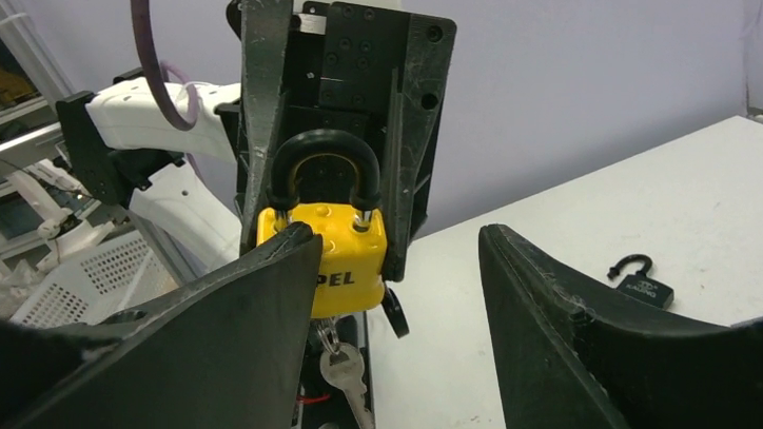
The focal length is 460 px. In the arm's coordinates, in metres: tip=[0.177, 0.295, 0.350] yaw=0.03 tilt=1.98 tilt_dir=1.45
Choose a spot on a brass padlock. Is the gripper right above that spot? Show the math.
Brass padlock: pixel (349, 225)
Going straight down, the gripper lands at: (397, 232)
Offset right in the image ≈ -0.018 m
Offset up in the image ≈ 0.014 m
Image right, in the arm's axes = (cos(yaw), sin(yaw)) = (cos(0.03), sin(0.03)) = (1.000, 0.030)
Image up, in the arm's axes = (-sin(yaw), cos(yaw)) = (-0.030, 1.000)
Move = offset right × image right + offset up × image up = -0.018 × (1.000, 0.030) + 0.014 × (-0.030, 1.000) = (-0.018, 0.013) m
New position = tip + move = (0.177, 0.295) + (-0.018, 0.013) = (0.159, 0.308) m
Distance to move = √((-0.018)² + 0.013²) = 0.022 m
Lined up (within 0.02 m)? 0.022 ≥ 0.02, so no
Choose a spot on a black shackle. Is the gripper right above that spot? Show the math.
Black shackle: pixel (318, 142)
Going straight down, the gripper lands at: (397, 232)
Offset right in the image ≈ -0.012 m
Offset up in the image ≈ 0.002 m
Image right, in the arm's axes = (cos(yaw), sin(yaw)) = (cos(0.03), sin(0.03)) = (1.000, 0.030)
Image up, in the arm's axes = (-sin(yaw), cos(yaw)) = (-0.030, 1.000)
Move = offset right × image right + offset up × image up = -0.012 × (1.000, 0.030) + 0.002 × (-0.030, 1.000) = (-0.012, 0.002) m
New position = tip + move = (0.177, 0.295) + (-0.012, 0.002) = (0.165, 0.297) m
Distance to move = √((-0.012)² + 0.002²) = 0.012 m
Lined up (within 0.02 m)? 0.012 < 0.02, so yes
